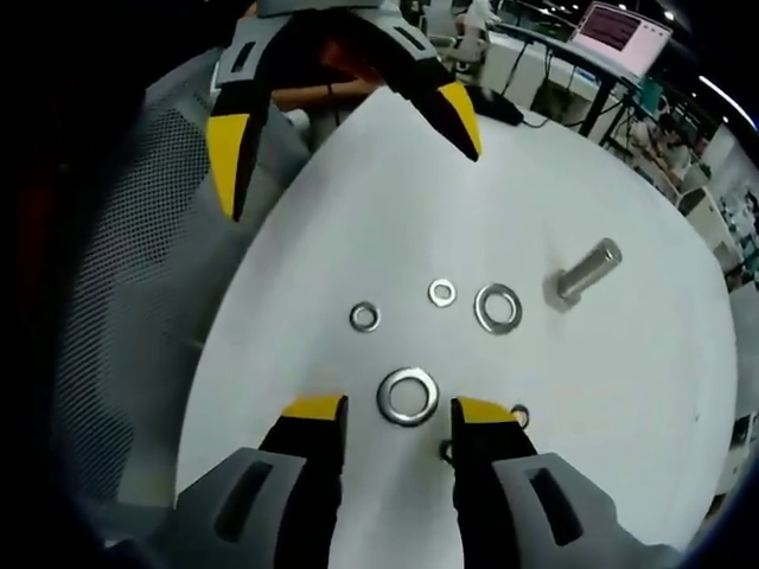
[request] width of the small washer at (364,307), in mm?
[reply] around 18 millimetres
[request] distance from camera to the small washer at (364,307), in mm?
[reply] around 156 millimetres
